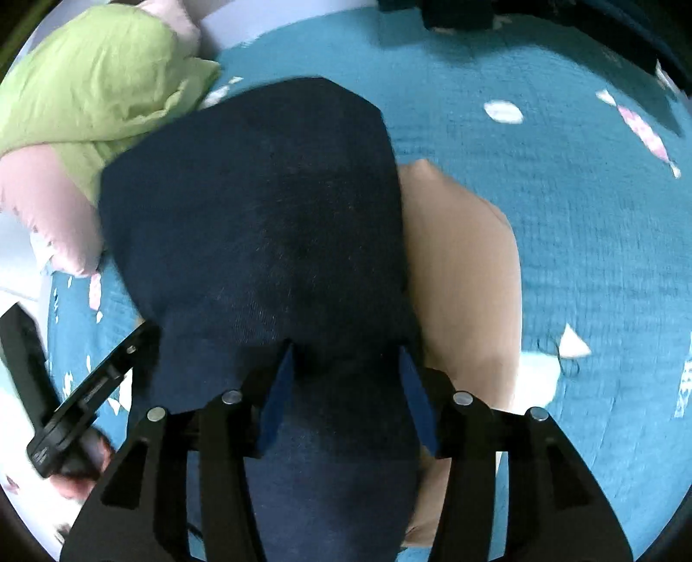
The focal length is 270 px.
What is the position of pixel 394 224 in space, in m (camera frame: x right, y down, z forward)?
(0.024, -0.029, 0.131)

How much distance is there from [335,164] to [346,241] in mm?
42

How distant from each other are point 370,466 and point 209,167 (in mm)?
183

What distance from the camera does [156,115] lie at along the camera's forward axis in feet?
0.975

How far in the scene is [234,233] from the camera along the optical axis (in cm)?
12.8

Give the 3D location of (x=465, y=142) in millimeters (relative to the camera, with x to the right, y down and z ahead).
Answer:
(112, -130, 209)

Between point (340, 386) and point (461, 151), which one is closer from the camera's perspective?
point (340, 386)

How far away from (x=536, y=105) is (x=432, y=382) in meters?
0.312

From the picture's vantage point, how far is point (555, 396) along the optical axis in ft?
0.467

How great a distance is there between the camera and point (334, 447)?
0.355ft

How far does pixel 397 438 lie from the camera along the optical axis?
0.106 m

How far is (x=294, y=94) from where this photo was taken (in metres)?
0.134

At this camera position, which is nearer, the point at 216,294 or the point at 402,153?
the point at 216,294

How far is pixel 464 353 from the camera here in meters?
0.116

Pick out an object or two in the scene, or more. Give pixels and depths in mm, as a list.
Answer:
- tan cloth garment (467, 277): 119 mm

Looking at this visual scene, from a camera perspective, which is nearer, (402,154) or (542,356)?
(542,356)

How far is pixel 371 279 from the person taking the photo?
123mm
